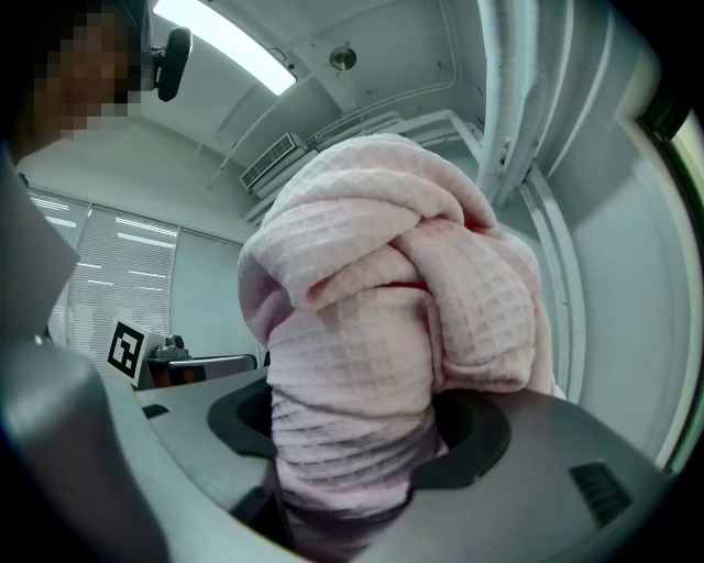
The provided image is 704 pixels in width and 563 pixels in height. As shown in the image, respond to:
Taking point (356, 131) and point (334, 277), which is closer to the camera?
point (334, 277)

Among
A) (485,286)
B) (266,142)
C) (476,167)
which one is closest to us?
(485,286)

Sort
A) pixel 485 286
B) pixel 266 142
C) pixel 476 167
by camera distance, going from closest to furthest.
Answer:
pixel 485 286 < pixel 476 167 < pixel 266 142

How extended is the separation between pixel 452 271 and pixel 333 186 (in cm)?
6.5

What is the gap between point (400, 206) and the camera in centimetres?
7.0

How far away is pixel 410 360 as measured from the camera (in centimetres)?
6.5

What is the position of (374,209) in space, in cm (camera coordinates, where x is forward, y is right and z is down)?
(6.6, 0.9, -3.0)

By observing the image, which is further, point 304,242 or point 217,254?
point 217,254

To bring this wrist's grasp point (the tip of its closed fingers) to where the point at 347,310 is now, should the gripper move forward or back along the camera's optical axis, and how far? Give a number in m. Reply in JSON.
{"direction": "back", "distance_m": 0.040}

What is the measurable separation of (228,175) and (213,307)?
1.704 metres

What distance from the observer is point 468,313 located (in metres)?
0.063

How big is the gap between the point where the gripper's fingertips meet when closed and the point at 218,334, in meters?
2.104

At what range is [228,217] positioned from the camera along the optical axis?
1.734 metres

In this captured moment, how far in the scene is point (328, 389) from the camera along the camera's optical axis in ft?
0.200

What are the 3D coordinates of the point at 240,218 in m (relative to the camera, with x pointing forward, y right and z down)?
(1.896, -1.509, -0.827)

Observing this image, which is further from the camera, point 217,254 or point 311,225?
point 217,254

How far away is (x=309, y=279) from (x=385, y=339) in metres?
0.038

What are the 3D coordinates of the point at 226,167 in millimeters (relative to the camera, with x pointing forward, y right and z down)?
(1633, -1691, -1494)

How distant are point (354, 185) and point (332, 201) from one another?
12mm

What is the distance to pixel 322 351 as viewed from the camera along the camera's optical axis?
66 mm

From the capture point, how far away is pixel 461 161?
1.255m

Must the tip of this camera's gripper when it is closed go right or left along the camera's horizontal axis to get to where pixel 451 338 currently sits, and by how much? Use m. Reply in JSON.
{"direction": "right", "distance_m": 0.051}

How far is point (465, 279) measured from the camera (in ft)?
0.218

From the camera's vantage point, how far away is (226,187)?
1.671 m

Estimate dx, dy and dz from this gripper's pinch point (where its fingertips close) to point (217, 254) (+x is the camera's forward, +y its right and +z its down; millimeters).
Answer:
(1493, -1568, -350)

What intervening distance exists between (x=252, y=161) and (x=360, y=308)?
265.4 cm

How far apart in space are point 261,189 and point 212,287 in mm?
1260
